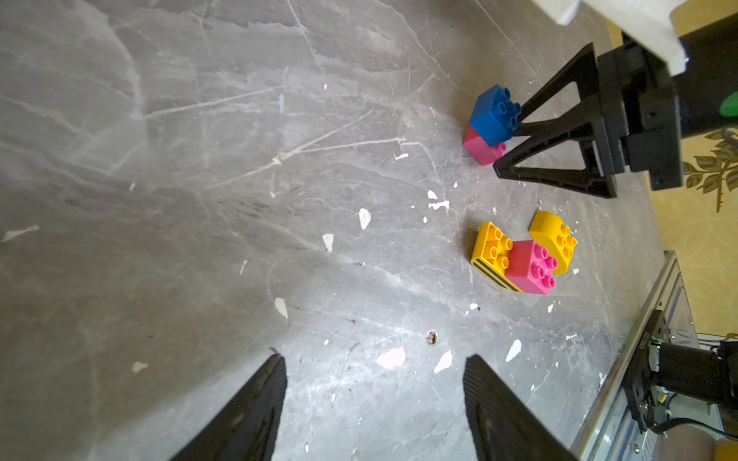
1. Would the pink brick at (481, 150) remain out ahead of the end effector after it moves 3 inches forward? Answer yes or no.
Yes.
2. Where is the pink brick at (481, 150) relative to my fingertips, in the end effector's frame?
3.9 inches to the right, 1.5 inches up, 6.8 inches forward.
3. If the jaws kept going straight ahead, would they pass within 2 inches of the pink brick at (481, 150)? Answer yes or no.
No.
